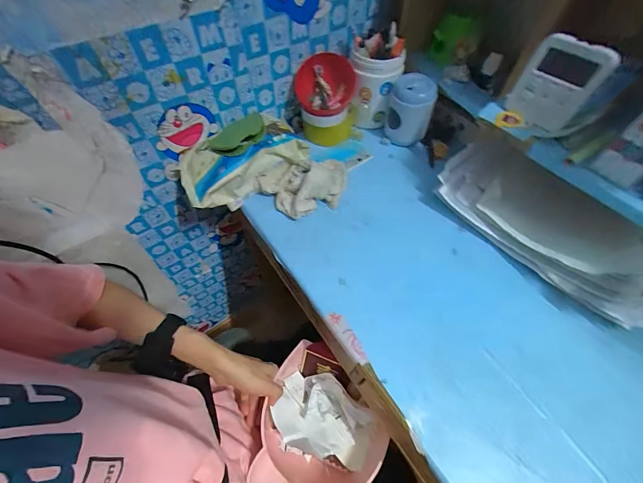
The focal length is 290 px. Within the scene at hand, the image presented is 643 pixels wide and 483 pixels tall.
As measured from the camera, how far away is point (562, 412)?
320 mm

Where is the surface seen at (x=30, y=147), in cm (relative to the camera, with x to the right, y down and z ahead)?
(-35.4, -11.4, 34.8)

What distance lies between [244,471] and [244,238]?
19.26 inches

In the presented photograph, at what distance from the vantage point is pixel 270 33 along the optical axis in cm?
41.2

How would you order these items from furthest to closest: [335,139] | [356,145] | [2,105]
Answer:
[335,139], [356,145], [2,105]

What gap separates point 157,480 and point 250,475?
0.486 ft

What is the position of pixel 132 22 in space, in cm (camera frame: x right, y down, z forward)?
(-21.0, -24.4, 31.8)

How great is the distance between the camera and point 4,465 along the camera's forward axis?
15.5cm

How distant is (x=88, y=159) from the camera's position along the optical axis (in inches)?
15.64

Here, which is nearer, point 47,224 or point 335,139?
point 47,224

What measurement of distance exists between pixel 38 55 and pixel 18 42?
0.02m

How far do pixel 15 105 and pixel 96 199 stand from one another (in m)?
0.15

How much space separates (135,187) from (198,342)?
27.5 cm

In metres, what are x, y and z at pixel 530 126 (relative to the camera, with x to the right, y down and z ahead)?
(0.255, -0.140, 0.349)

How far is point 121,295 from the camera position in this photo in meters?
0.37

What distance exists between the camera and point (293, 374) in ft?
1.62

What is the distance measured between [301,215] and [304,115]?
18.2cm

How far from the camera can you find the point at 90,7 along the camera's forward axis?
295 mm

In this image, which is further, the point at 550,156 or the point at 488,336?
the point at 488,336

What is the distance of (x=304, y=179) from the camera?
417 mm

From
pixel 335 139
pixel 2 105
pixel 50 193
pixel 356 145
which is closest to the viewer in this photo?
pixel 2 105

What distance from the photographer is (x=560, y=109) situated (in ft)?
1.08

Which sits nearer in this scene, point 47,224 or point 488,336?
point 488,336
